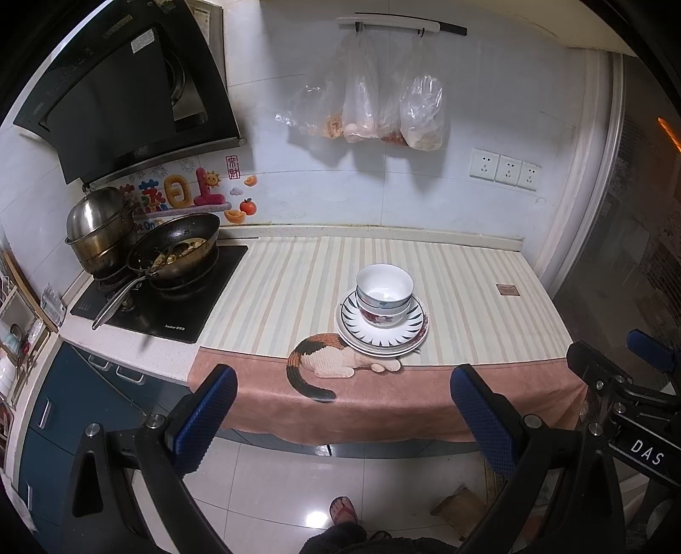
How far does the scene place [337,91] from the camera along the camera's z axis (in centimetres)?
50.0

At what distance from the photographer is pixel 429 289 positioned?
0.68m

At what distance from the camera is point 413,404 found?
0.45m

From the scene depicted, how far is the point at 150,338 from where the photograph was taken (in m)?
0.55

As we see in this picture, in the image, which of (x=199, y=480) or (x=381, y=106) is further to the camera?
(x=199, y=480)

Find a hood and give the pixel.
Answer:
(124,94)

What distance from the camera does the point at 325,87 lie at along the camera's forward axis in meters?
0.49

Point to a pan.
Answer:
(179, 252)

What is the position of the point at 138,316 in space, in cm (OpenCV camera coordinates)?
(-59.5, 8.1, 59.5)

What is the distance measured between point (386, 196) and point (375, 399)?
59.2 centimetres

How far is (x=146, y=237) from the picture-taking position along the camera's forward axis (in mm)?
664

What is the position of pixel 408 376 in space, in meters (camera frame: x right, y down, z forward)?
(0.134, 0.175, 0.495)

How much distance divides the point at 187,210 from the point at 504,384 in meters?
1.12

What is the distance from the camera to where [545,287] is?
749 millimetres

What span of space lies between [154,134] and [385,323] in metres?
0.73

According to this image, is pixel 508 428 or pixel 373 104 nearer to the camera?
pixel 508 428

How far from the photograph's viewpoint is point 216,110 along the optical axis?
1.637ft

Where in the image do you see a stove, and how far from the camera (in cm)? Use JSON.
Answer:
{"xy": [158, 294], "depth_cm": 66.1}

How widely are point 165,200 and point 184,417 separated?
3.398 ft

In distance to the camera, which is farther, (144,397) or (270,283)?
(144,397)
